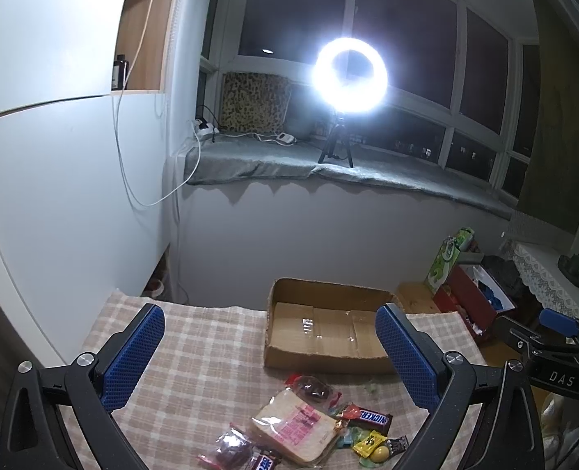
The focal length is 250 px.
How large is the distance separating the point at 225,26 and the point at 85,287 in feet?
4.74

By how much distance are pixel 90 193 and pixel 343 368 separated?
51.4 cm

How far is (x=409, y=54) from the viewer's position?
1.19 m

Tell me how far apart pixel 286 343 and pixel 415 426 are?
278mm

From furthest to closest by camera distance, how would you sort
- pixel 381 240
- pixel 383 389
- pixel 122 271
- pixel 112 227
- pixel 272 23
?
pixel 272 23, pixel 381 240, pixel 122 271, pixel 112 227, pixel 383 389

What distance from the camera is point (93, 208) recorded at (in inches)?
13.59

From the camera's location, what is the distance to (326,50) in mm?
655

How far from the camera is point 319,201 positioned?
817 millimetres

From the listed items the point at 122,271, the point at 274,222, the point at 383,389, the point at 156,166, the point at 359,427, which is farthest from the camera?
the point at 274,222

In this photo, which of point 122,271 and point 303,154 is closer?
point 122,271

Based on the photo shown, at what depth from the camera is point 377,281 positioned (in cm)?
101.4

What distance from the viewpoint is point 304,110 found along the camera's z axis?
128.7 cm

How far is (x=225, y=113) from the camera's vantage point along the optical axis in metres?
1.21

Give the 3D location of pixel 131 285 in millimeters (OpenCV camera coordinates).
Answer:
(-390, 129, 534)

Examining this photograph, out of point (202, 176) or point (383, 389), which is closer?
point (383, 389)

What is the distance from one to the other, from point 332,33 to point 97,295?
1.62m

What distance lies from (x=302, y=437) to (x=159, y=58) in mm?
899

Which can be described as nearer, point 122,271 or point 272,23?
point 122,271

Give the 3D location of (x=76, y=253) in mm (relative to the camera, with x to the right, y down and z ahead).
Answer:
(-341, 31, 300)

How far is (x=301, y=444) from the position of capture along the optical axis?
23.3 cm

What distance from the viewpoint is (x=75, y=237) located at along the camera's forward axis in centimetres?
29.6

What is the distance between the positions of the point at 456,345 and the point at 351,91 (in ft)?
2.64

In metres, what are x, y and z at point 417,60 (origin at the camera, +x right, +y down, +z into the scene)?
(0.871, -1.137, 1.209)
